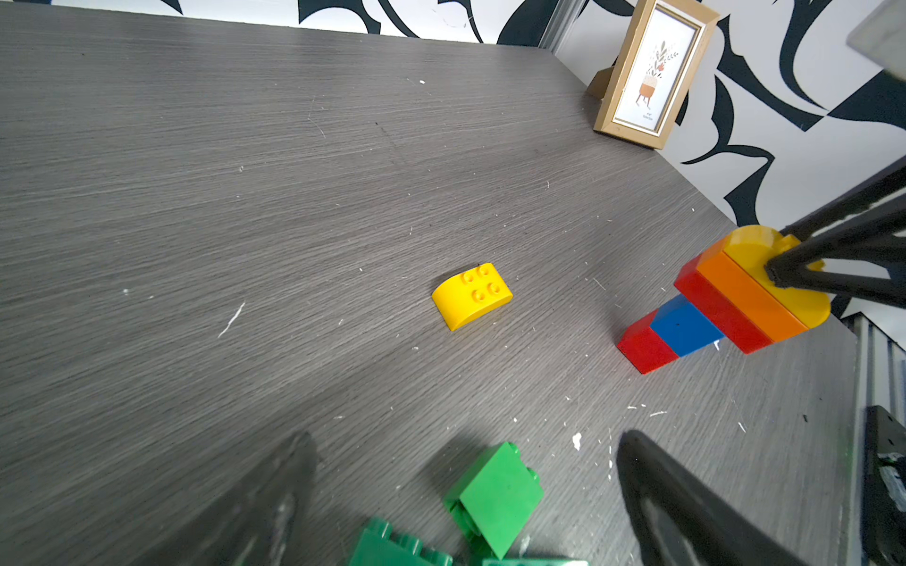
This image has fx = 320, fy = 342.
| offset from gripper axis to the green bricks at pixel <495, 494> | 0.017 metres right; 0.080 metres down. |
